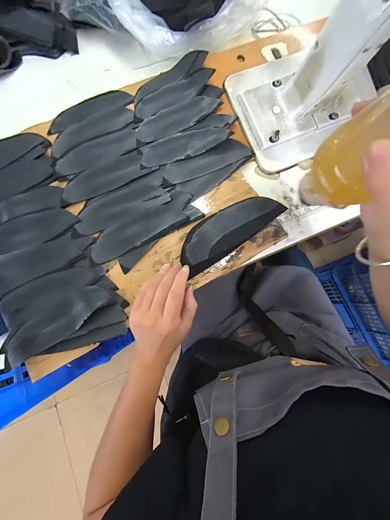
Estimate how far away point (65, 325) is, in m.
0.252
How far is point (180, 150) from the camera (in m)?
0.310
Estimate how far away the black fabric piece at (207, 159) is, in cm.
31.6
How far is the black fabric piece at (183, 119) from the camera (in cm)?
32.5
